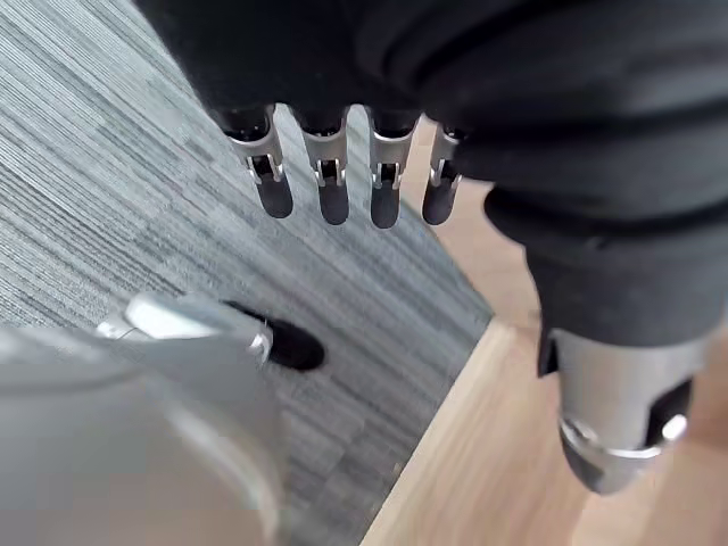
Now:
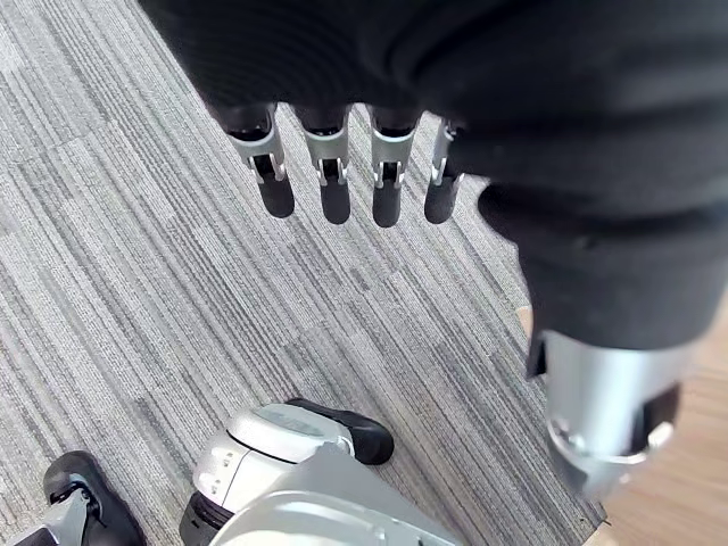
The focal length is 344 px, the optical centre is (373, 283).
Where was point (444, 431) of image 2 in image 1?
[335, 282]
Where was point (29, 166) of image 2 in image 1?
out of view
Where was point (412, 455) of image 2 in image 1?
[310, 311]
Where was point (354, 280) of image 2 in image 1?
[192, 152]
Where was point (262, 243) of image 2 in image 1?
[61, 130]
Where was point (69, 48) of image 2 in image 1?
out of view
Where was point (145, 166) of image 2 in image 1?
out of view
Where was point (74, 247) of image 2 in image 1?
out of view
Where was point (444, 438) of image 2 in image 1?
[337, 288]
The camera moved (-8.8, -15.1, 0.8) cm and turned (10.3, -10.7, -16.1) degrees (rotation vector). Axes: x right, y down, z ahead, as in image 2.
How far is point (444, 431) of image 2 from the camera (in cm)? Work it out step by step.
Same point in image 1: (335, 282)
Lens distortion: small
Without the rotation = (335, 282) rotated by (-10.3, 10.7, 16.1) degrees = (392, 342)
Disparity in y = 342 - 431 = -89 px
Pixels from centre = 342 - 283 = 59 px
Depth = (focal length * move down - pixels from centre * move ahead) / disparity = (344 * (-15.1) - 59 * 0.8) / (-89) = (-5194.4 - 47.2) / (-89) = -5241.6 / (-89) = 58.9 cm
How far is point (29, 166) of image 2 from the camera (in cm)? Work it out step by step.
Same point in image 1: out of view, so can't triangulate
Depth ~ 52.7 cm
